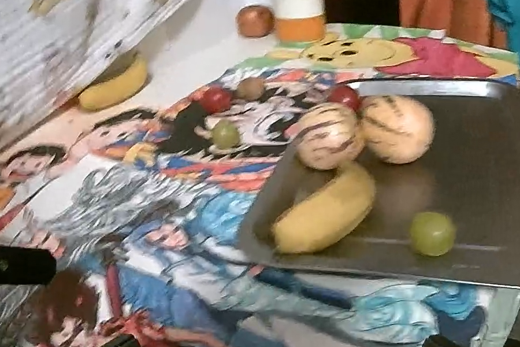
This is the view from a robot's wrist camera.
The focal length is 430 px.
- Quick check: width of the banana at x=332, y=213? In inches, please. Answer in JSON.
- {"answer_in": 1.2}
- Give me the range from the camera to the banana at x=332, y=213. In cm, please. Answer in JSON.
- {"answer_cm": 24.1}
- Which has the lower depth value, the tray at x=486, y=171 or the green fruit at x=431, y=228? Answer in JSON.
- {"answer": "green fruit"}
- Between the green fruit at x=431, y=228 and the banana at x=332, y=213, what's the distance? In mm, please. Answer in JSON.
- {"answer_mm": 56}
